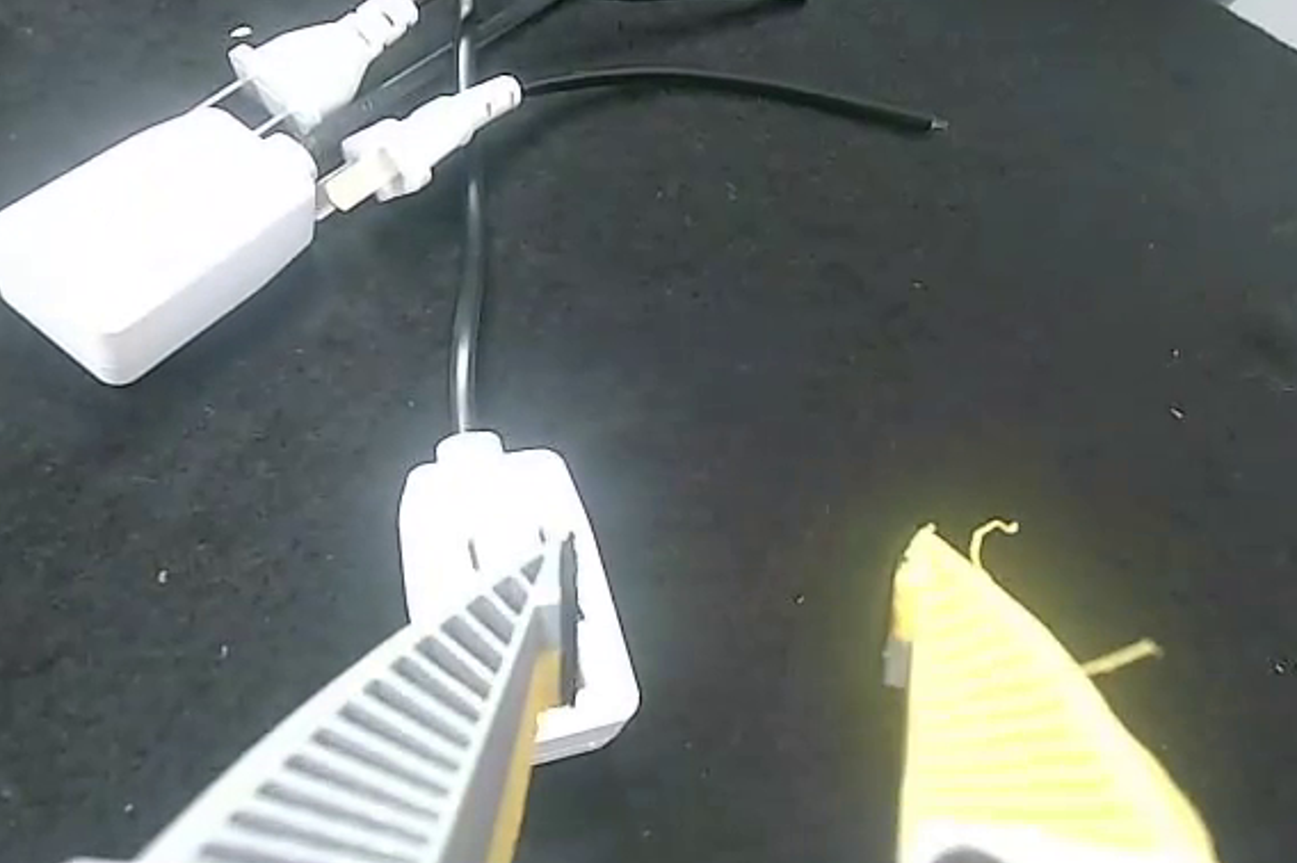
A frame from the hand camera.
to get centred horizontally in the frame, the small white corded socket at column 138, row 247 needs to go right.
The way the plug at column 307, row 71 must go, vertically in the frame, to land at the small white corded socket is down.
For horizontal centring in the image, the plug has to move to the right.
